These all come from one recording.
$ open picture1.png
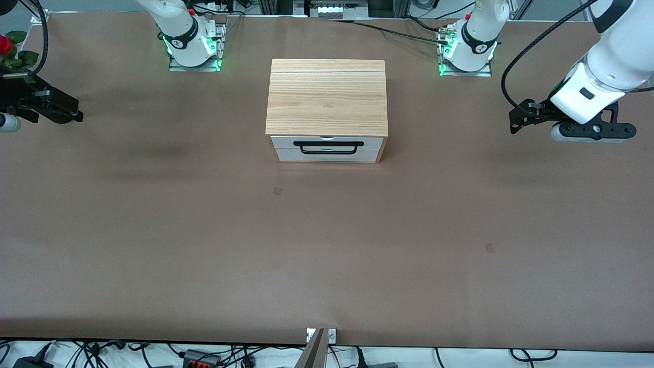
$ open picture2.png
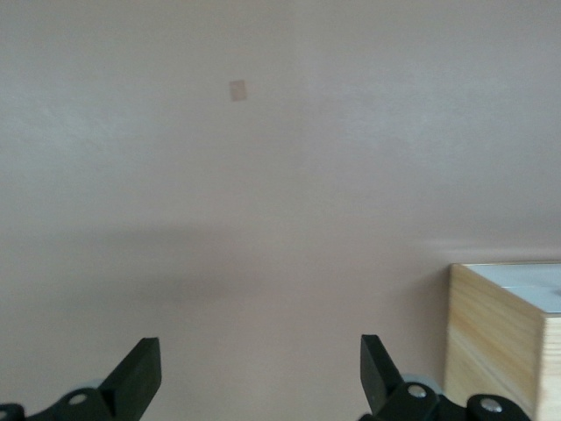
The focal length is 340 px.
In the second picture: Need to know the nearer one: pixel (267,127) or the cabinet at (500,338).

The cabinet at (500,338)

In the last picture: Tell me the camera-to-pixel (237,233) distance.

21.2 inches

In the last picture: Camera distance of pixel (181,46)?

19.5 inches

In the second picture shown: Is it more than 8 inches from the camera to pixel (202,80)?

Yes

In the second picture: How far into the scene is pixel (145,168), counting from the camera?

20.6 inches

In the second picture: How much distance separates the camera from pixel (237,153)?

20.5 inches

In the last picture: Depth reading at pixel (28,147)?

20.3 inches

